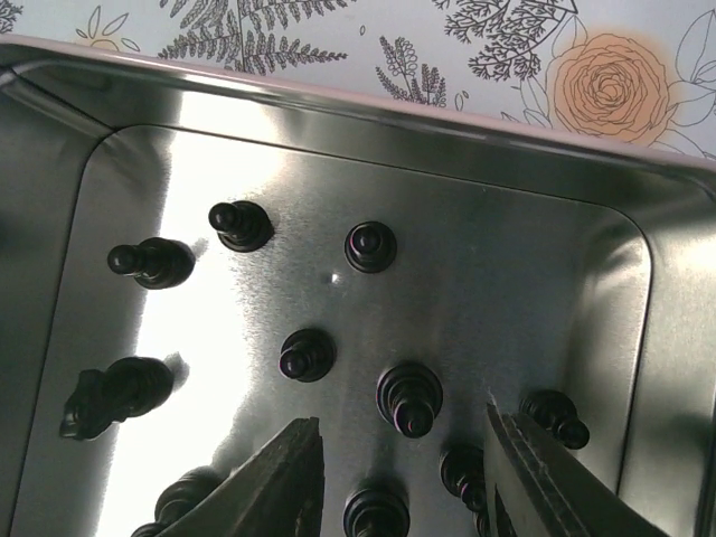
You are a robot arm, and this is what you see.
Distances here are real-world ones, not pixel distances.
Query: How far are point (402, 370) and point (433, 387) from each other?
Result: 1.1 cm
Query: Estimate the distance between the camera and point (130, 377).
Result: 14.1 cm
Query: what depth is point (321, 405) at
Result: 14.8 cm
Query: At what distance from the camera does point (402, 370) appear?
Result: 14.3 cm
